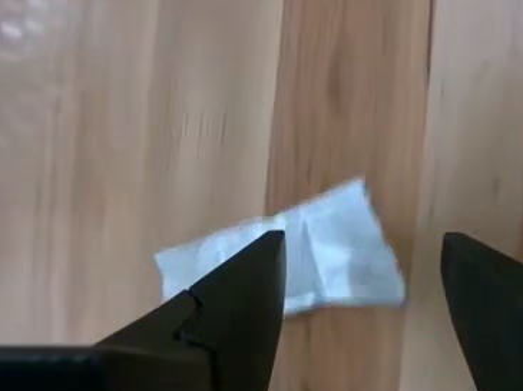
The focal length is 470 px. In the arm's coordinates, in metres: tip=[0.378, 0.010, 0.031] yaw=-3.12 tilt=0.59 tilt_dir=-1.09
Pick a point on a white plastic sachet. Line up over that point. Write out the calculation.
White plastic sachet: pixel (343, 269)
Where the gripper would land: (376, 260)
Gap right in the image: about -0.009 m
Gap up in the image: about -0.003 m
Image right, in the arm's axes = (cos(yaw), sin(yaw)) = (cos(-3.12), sin(-3.12)) = (-1.000, -0.022)
Image up, in the arm's axes = (-sin(yaw), cos(yaw)) = (0.022, -1.000)
Move = gap right * image right + gap up * image up = -0.009 * (-1.000, -0.022) + (-0.003) * (0.022, -1.000) = (0.009, 0.003) m
New position = tip + move = (0.378, 0.010) + (0.009, 0.003) = (0.387, 0.013) m
Length of the move = sqrt(0.009^2 + 0.003^2) = 0.009 m
Lined up before the move (within 0.02 m)? 0.009 < 0.02, so yes
